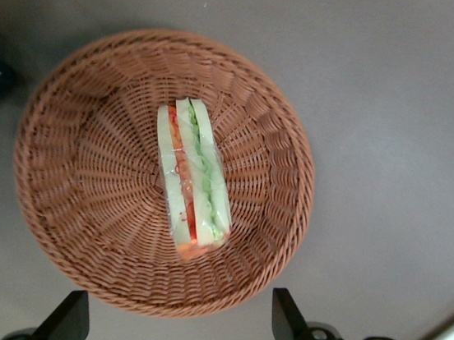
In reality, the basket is 0.285m wide.
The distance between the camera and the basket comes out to 0.336m.
